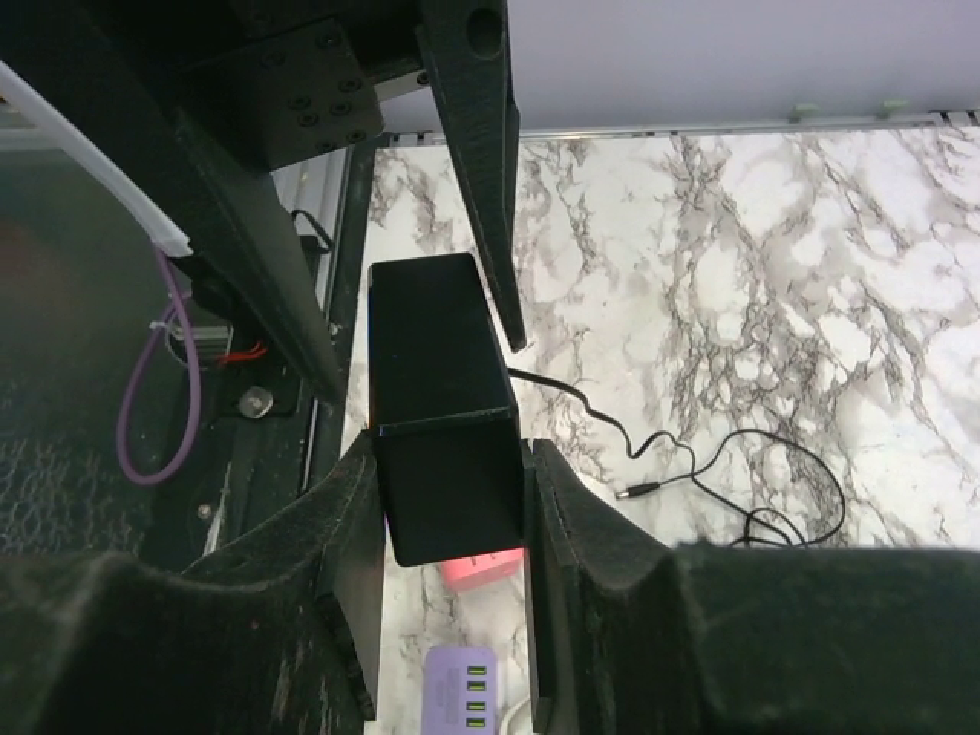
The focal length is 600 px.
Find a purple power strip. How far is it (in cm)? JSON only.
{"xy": [461, 674], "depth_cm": 40.9}
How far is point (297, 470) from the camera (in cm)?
51.6
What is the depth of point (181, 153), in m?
0.13
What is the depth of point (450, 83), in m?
0.13
